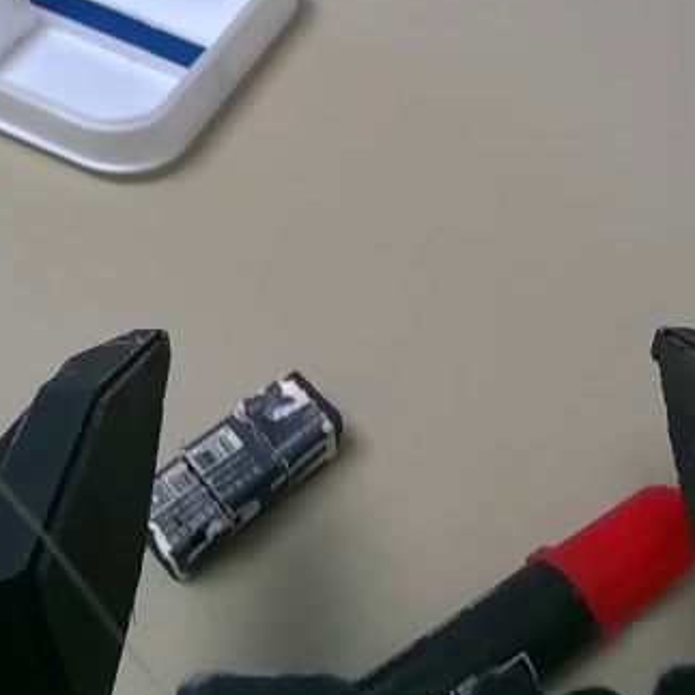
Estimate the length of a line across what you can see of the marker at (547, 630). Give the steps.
Actual span ≈ 1.8 cm
Edges: (510, 578), (569, 660)
Apparent span = √((569 - 510)² + (660 - 578)²) = 101 px
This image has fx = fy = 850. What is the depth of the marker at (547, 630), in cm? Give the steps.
Distance = focal length · actual span / apparent span = 850 · 1.8 / 101 = 15.1 cm
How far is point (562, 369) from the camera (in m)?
0.19
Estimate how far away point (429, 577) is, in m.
0.16
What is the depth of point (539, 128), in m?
0.23
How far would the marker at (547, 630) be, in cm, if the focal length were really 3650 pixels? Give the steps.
Distance = focal length · actual span / apparent span = 3650 · 1.8 / 101 = 65.0 cm
